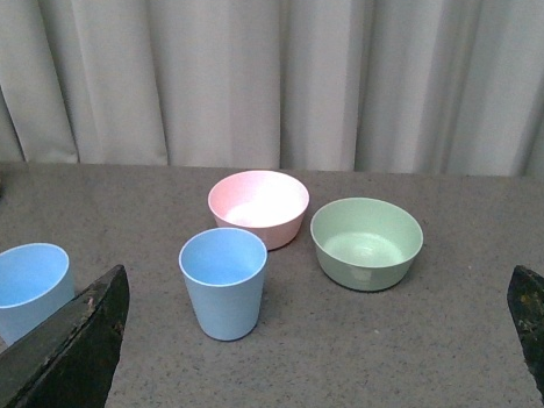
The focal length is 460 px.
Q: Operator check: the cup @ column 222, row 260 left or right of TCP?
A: left
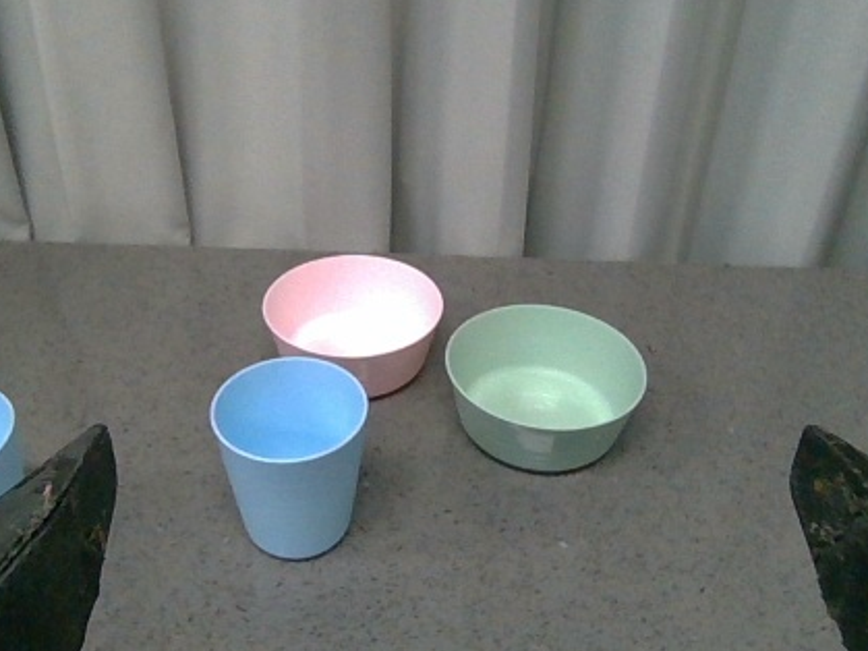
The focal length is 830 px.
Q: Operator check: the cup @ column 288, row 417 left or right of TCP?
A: left
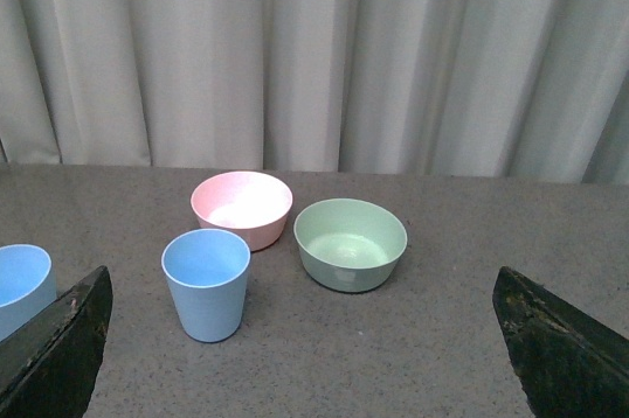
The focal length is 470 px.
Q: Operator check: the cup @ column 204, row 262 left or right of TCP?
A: left
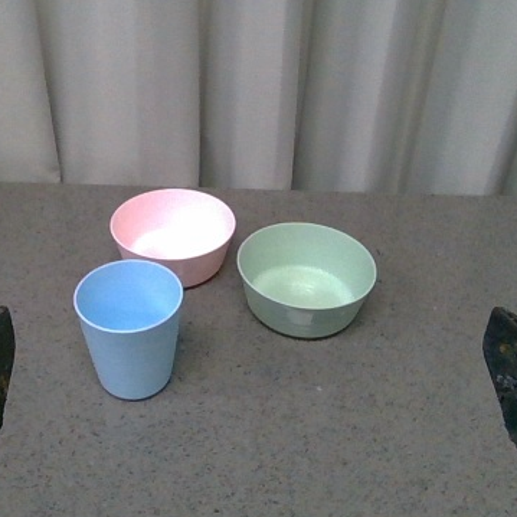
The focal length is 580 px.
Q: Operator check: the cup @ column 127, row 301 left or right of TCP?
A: left
